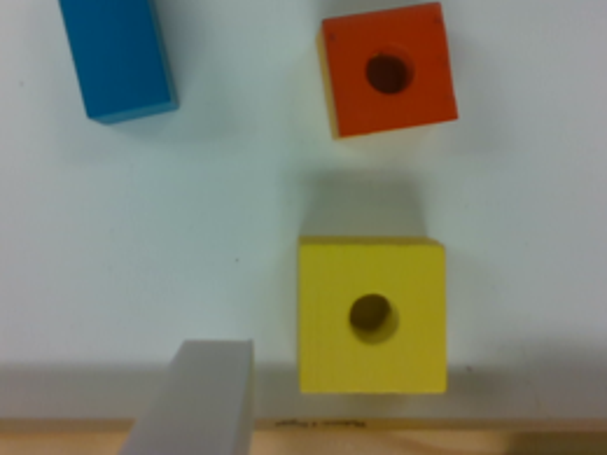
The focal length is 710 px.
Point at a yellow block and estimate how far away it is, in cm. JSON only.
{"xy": [372, 290], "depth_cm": 24.1}
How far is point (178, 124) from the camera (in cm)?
26.9
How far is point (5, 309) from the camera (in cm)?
26.9
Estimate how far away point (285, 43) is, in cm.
26.9
